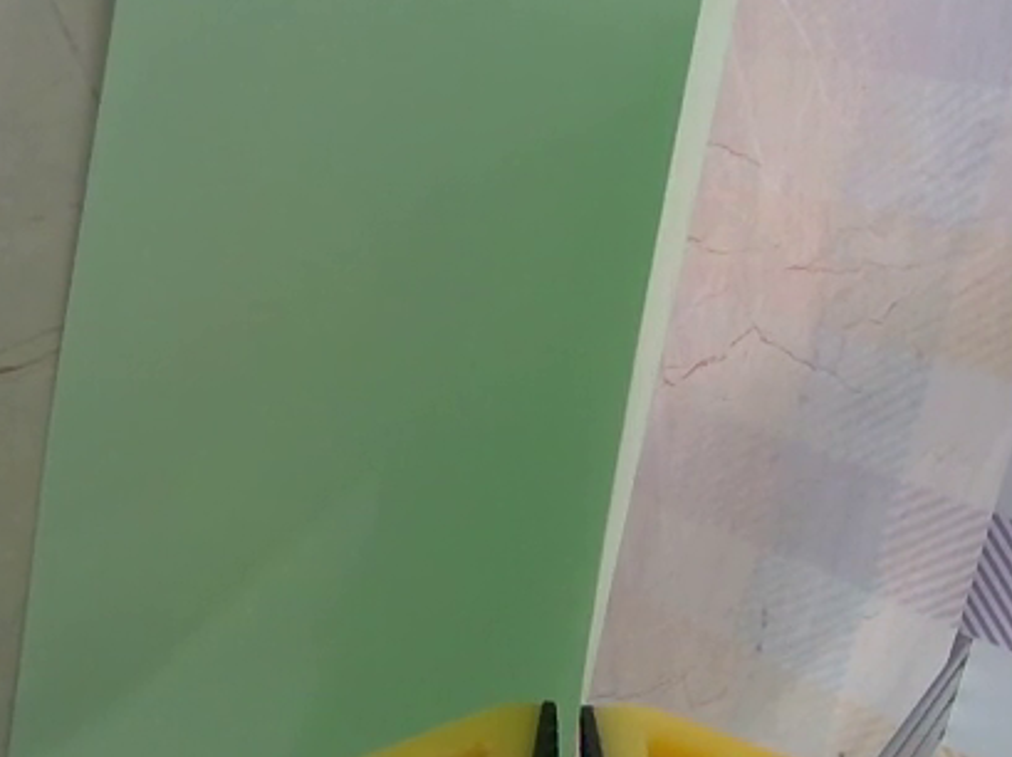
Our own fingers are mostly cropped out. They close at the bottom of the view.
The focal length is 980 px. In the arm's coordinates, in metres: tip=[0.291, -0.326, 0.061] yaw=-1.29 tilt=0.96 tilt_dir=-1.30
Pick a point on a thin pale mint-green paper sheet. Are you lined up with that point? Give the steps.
Thin pale mint-green paper sheet: at (372, 233)
Going straight down, the gripper lands at: (275, 595)
Gap right in the image: about 0.020 m
Gap up in the image: about 0.039 m
Image right, in the arm's axes = (cos(yaw), sin(yaw)) = (cos(-1.29), sin(-1.29)) = (0.277, -0.961)
Image up, in the arm's axes = (-sin(yaw), cos(yaw)) = (0.961, 0.277)
Move = gap right * image right + gap up * image up = 0.020 * (0.277, -0.961) + 0.039 * (0.961, 0.277) = (0.043, -0.008) m
New position = tip + move = (0.291, -0.326) + (0.043, -0.008) = (0.334, -0.334) m
Length of the move = sqrt(0.043^2 + (-0.008)^2) = 0.044 m
Lined up (within 0.02 m)? 0.044 >= 0.02, so no
